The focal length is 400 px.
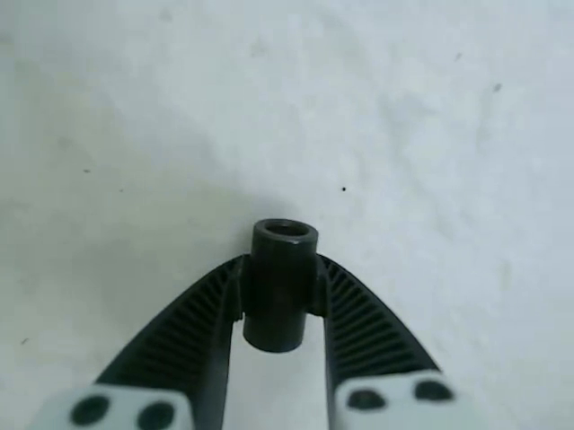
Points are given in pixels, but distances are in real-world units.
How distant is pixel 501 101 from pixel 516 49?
13 mm

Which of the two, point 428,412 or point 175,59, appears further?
point 175,59

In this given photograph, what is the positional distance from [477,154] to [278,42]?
0.062m

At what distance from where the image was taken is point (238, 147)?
11.4cm

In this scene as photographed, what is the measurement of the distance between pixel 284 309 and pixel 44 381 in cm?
9.0

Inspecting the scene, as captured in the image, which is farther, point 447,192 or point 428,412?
point 447,192

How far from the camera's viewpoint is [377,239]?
0.395 ft

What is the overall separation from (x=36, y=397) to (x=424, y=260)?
0.138m

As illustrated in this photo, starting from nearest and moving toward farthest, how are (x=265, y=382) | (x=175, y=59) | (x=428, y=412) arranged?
(x=428, y=412) → (x=175, y=59) → (x=265, y=382)

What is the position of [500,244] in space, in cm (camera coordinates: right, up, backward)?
(6.4, -0.9, -12.0)

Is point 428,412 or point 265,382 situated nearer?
point 428,412

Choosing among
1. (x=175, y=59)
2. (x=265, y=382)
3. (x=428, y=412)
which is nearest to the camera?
(x=428, y=412)

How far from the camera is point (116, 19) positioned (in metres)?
0.106

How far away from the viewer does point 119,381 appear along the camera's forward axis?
0.267 ft

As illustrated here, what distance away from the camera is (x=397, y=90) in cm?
10.8

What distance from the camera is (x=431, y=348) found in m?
0.130

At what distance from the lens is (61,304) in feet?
0.427

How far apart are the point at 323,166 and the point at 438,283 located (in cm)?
5.1

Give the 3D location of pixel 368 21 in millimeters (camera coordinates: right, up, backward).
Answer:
(21, 50, -104)

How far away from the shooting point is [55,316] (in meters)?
0.131

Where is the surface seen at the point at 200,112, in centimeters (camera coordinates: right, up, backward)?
(-2.4, 2.8, -11.2)

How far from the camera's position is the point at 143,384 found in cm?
8.1

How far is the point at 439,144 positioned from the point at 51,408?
107mm
